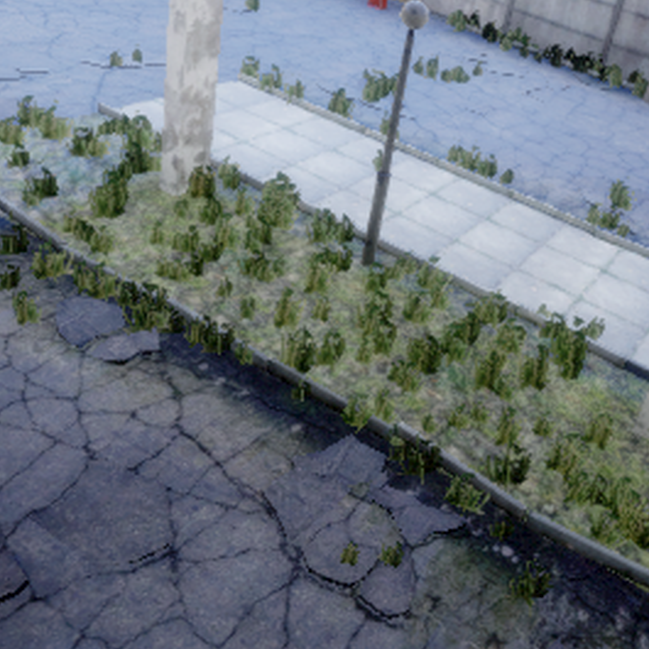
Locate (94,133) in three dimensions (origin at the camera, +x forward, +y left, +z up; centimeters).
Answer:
(1239, 333, 293)

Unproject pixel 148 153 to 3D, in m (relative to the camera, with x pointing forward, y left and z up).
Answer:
(11.45, 2.37, 2.46)

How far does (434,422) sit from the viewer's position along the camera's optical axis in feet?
26.5

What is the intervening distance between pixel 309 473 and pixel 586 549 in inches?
99.1

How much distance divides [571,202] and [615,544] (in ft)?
23.9

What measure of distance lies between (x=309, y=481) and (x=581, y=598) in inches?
98.8

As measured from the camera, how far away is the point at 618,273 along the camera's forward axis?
11001 millimetres

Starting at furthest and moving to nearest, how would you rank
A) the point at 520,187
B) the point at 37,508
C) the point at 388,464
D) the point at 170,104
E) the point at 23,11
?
the point at 23,11 → the point at 520,187 → the point at 170,104 → the point at 388,464 → the point at 37,508

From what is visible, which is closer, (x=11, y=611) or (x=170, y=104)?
(x=11, y=611)

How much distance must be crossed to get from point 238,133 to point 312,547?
26.9 ft

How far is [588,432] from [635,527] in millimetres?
1182

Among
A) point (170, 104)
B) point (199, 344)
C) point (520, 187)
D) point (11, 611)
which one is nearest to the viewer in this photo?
point (11, 611)

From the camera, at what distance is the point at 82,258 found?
9463 millimetres

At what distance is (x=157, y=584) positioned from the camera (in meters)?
6.46

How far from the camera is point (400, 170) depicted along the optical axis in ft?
42.2

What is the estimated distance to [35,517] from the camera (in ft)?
22.5

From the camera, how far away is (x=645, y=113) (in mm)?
17445

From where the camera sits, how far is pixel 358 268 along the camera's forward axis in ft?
33.7

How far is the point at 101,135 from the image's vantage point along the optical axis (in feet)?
40.5

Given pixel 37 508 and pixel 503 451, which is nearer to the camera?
pixel 37 508

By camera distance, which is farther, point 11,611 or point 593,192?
point 593,192

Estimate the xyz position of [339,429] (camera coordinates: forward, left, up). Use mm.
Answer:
(7890, -208, -976)

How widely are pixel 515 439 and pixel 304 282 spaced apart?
315cm
